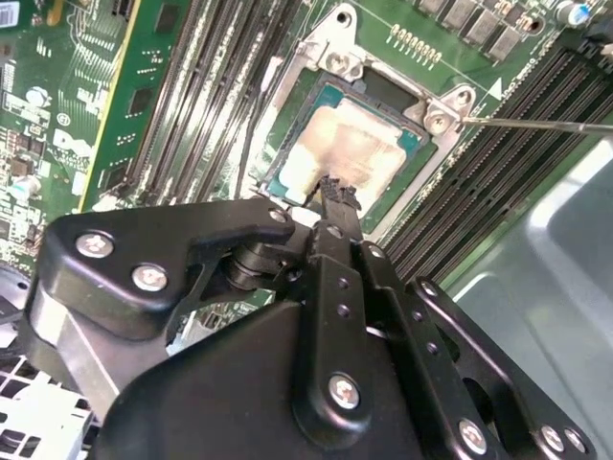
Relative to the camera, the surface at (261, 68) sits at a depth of 14.3cm.
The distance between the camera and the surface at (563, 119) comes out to 15.0cm.
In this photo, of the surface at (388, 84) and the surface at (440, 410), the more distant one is the surface at (388, 84).
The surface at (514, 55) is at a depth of 14.0cm.
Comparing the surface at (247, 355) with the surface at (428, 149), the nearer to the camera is the surface at (247, 355).
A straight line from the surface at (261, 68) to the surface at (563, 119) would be 12.1cm long.
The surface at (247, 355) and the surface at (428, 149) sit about 12.5cm from each other.
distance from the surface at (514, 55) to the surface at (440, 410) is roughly 13.3cm
